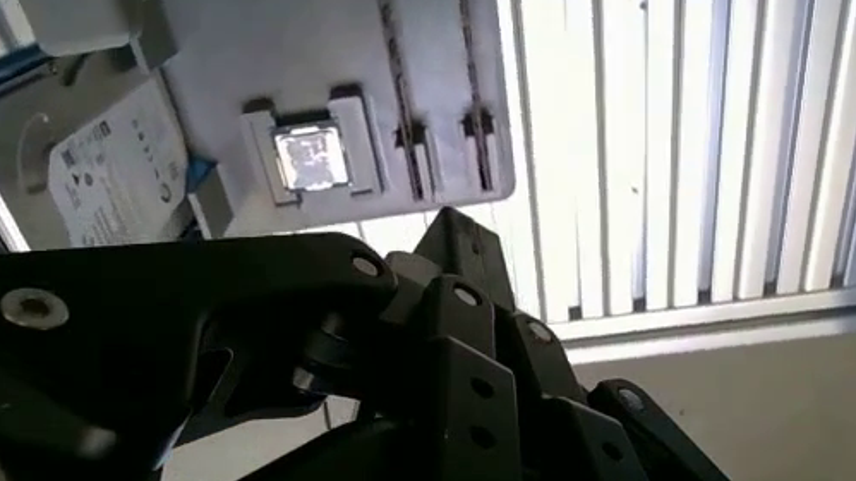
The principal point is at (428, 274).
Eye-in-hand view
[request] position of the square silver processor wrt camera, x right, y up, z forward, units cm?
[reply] (-6.1, 6.7, 35.2)
